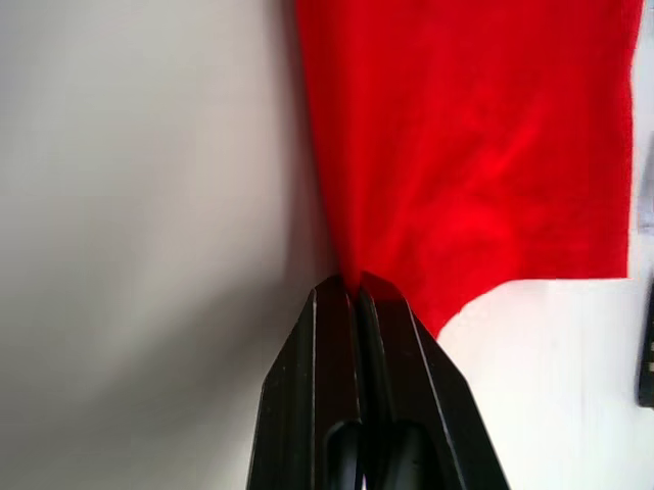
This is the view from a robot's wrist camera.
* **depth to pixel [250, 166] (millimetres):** 82
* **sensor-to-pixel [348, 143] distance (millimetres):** 84
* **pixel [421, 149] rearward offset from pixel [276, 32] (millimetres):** 23
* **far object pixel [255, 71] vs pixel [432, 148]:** pixel [432, 148]
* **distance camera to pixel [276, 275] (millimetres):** 88
